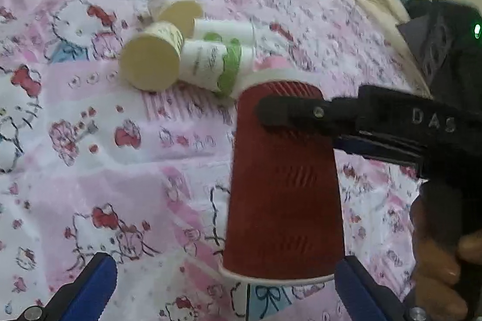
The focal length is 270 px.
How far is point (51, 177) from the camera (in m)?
0.204
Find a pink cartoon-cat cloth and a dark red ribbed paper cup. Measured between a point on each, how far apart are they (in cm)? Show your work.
Pink cartoon-cat cloth: pixel (92, 172), depth ≈ 22.6 cm
Dark red ribbed paper cup: pixel (282, 180), depth ≈ 14.8 cm
Difference across the image ≈ 15.3 cm
Depth difference = 22.6 - 14.8 = 7.8 cm
Straight-line distance = √(difference across the image² + depth difference²) = √(15.3² + 7.8²) = 17.2 cm
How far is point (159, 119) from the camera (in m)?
0.279
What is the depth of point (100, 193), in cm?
22.1
